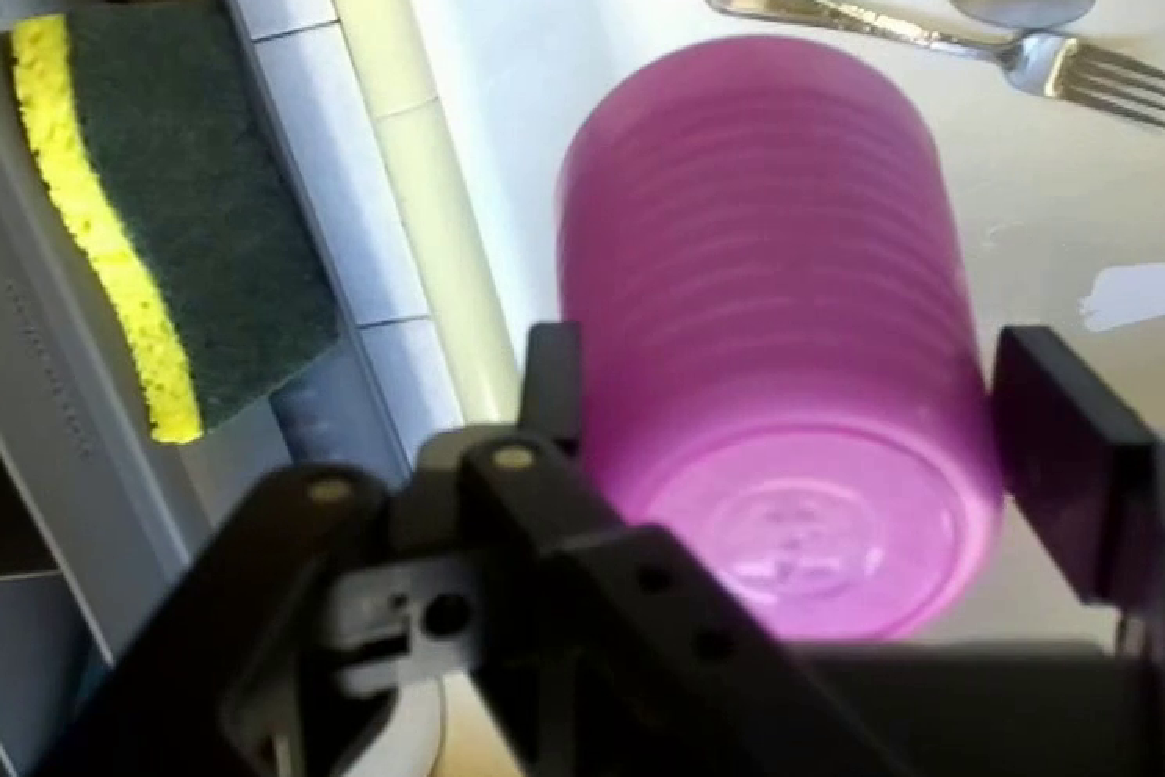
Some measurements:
[request] Making a collage where they overlap and the real depth order is kept, which of the sponge or the purple cup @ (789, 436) goes in front?
[reply] The purple cup
[request] If the arm swaps the places of the purple cup and the sponge, which way does the purple cup travel in the image, left or right?
[reply] Left
[request] To check whether a tray fits between them, you run a ruler from the sponge toward the purple cup. Which way in the picture does it point, left or right?
[reply] Right
[request] A gripper starting at the camera moves straight at a fixed speed. Which of the sponge or the purple cup takes more time to reach?
[reply] The sponge
